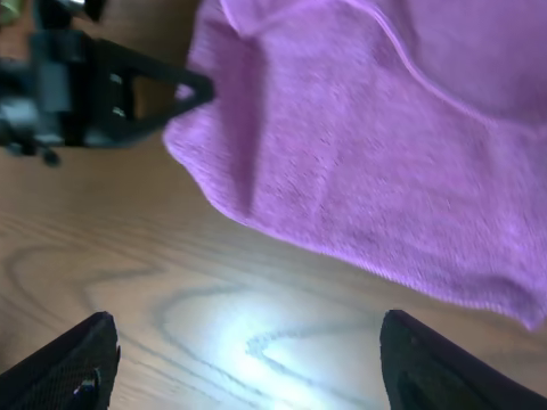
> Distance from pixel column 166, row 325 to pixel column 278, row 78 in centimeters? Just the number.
23.0
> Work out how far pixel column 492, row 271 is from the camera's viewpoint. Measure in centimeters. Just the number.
24.1
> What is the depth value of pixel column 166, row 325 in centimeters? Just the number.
31.9
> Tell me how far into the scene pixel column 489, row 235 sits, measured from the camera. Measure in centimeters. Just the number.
24.3
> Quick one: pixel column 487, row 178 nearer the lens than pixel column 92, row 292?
yes
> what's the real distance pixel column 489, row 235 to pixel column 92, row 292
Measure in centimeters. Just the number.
33.6
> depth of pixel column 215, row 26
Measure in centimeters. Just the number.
30.8
